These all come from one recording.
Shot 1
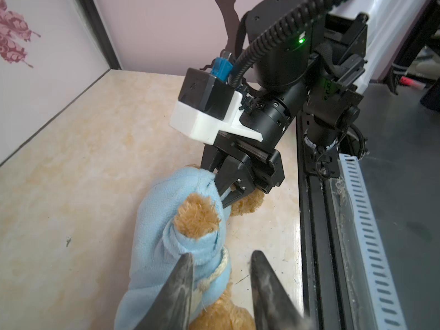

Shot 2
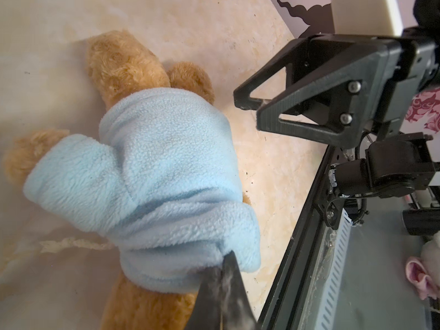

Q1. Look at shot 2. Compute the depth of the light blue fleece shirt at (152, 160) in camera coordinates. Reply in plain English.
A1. It's roughly 10.7 cm from the lens.

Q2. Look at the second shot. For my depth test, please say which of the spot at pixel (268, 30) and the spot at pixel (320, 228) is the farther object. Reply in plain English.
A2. I'd go with the spot at pixel (268, 30).

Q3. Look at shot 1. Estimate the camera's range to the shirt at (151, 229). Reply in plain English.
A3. About 16.5 cm from the camera.

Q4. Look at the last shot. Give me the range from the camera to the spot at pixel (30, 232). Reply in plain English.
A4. The camera is 14.9 cm from the spot at pixel (30, 232).

